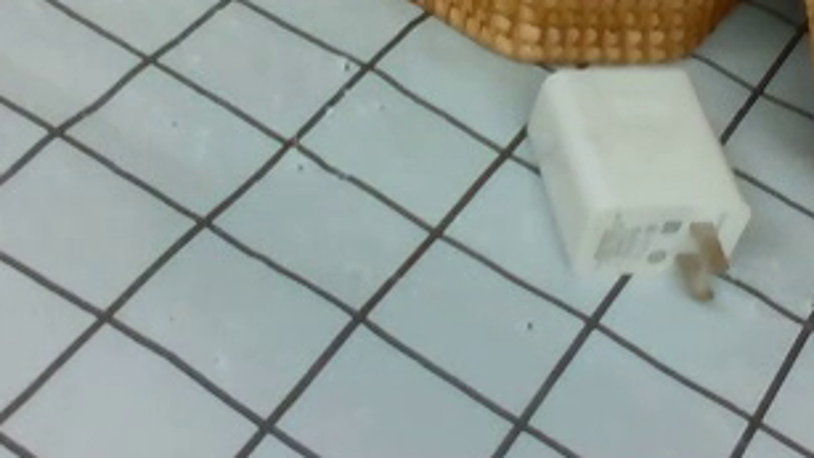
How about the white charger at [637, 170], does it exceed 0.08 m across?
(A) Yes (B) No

B

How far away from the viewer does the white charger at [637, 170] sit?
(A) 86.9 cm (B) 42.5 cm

B

